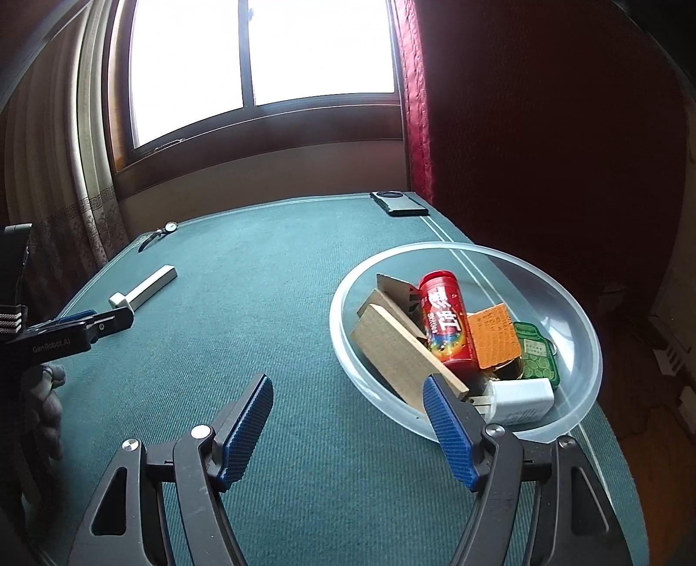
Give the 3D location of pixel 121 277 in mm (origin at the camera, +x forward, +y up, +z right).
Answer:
(369, 54, -430)

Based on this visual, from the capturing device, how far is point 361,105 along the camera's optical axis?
0.599m

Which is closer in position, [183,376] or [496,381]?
[496,381]

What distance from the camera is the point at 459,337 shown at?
0.165 m

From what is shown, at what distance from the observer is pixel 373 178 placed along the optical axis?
0.716 metres

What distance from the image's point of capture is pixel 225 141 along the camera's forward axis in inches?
24.65

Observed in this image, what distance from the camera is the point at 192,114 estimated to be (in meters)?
0.625

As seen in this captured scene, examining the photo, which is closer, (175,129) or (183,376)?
(183,376)

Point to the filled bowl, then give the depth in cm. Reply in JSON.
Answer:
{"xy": [561, 301], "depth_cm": 19.7}

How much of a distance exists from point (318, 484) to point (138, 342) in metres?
0.242

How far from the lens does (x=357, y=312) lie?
22.1cm

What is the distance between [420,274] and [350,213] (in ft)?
0.804

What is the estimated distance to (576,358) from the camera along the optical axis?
15.8 cm

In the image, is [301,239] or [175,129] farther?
[175,129]

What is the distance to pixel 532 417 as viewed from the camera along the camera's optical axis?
12.8 centimetres

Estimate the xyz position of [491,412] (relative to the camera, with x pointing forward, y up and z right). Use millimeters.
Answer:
(130, -61, 82)

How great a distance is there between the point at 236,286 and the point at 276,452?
207 millimetres

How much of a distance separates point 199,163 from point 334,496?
88.8 centimetres
